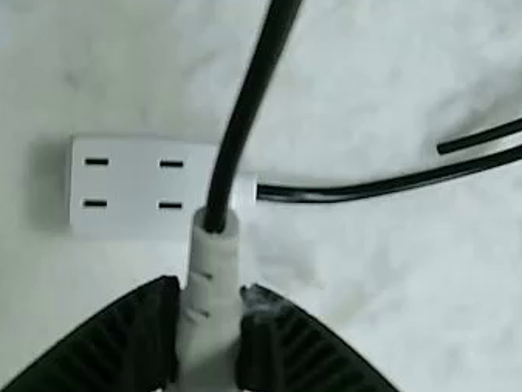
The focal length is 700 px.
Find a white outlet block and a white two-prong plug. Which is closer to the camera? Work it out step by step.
White outlet block: pixel (141, 183), depth ≈ 22.3 cm
White two-prong plug: pixel (200, 378), depth ≈ 12.8 cm
Compare the depths: 12.8 < 22.3
Answer: white two-prong plug
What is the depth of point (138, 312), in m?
0.12
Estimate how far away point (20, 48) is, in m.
0.23
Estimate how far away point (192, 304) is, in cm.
12.7
